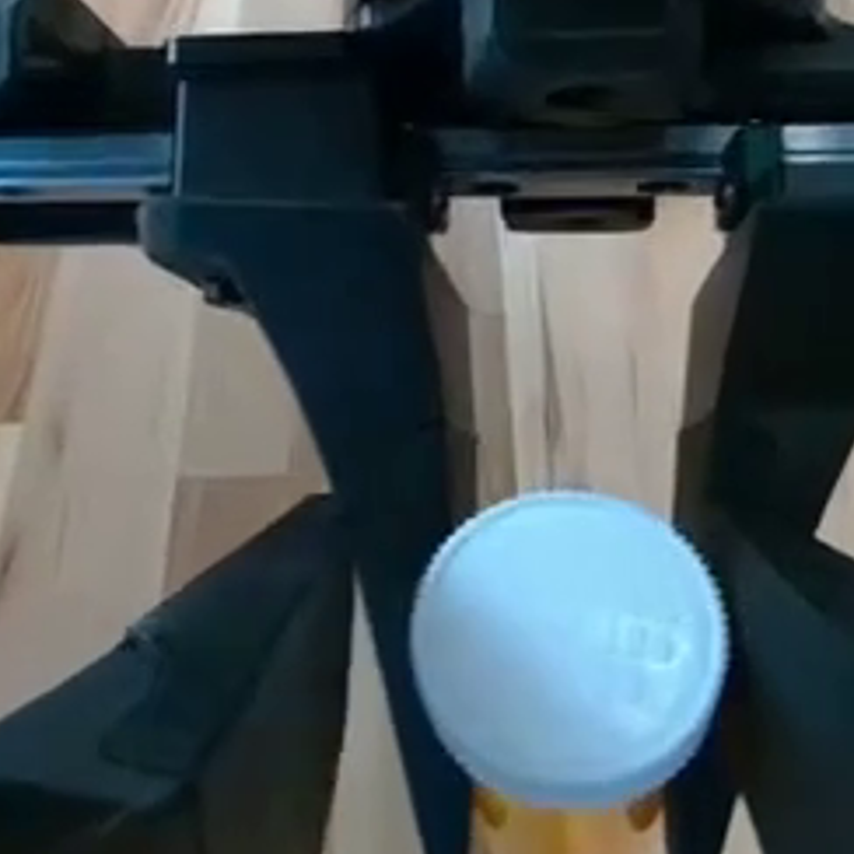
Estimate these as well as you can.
Ignore everything else; how wide is the white cap near column 572, row 659? A rough figure will do. Answer: 23 millimeters.
